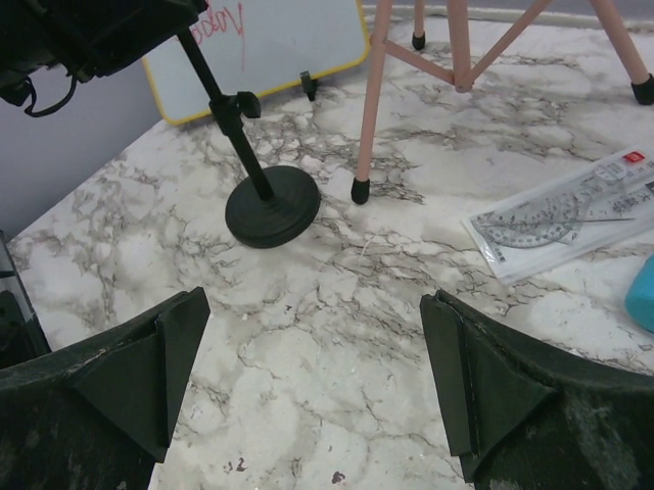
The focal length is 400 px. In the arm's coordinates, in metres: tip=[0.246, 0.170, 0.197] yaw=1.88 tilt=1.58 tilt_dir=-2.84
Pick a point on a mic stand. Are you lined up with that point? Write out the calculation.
Mic stand: at (273, 204)
Spot straight below the gripper: (403, 436)
Offset right in the image ≈ -0.109 m
Offset up in the image ≈ 0.245 m
Image right, in the arm's axes = (cos(yaw), sin(yaw)) = (cos(1.88), sin(1.88)) = (-0.304, 0.953)
Image up, in the arm's axes = (-sin(yaw), cos(yaw)) = (-0.953, -0.304)
Move = offset right * image right + offset up * image up = -0.109 * (-0.304, 0.953) + 0.245 * (-0.953, -0.304) = (-0.200, -0.178) m
Goal = tip + move = (0.246, 0.170) + (-0.200, -0.178) = (0.046, -0.008) m
Length of the move = sqrt((-0.200)^2 + (-0.178)^2) = 0.268 m
Lined up (within 0.02 m)? 0.268 >= 0.02, so no
